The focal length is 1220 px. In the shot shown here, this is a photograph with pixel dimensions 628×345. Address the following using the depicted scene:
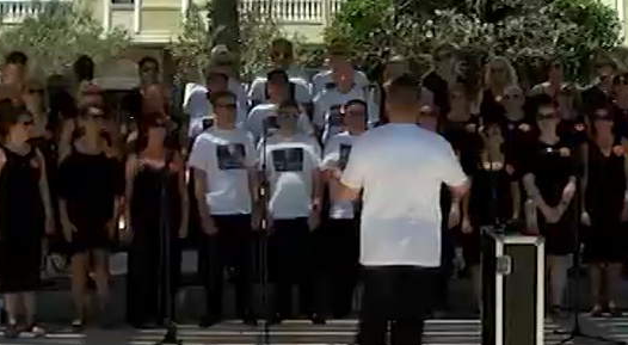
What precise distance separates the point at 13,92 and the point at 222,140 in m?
1.68

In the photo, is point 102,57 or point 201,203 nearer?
point 201,203

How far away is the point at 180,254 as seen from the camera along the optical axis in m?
9.00

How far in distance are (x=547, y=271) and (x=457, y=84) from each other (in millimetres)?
1578

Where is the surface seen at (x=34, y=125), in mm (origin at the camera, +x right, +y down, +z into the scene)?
(-1949, -326, 8543)

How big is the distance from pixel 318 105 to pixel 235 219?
135cm

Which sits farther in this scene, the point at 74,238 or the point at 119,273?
the point at 119,273

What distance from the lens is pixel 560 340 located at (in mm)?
8139

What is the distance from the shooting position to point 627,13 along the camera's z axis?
140 feet

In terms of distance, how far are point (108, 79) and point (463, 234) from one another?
4.79 m

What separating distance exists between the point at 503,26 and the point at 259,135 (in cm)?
1995

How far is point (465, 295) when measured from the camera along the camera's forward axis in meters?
9.52

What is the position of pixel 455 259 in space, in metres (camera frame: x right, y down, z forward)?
(1.10, 0.68, 9.53)

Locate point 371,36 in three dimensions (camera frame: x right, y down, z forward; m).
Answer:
(1.37, -3.22, 28.70)

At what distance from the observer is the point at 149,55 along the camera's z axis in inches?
390

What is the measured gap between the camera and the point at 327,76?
9.50 metres

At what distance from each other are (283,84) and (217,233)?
1.17 m

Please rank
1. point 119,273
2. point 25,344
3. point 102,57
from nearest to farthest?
point 25,344
point 119,273
point 102,57

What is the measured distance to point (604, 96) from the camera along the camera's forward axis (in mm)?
9285

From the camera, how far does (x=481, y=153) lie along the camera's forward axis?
8615mm

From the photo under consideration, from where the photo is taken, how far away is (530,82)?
11088 mm

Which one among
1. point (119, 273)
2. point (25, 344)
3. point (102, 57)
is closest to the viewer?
point (25, 344)

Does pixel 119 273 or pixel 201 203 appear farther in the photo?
pixel 119 273
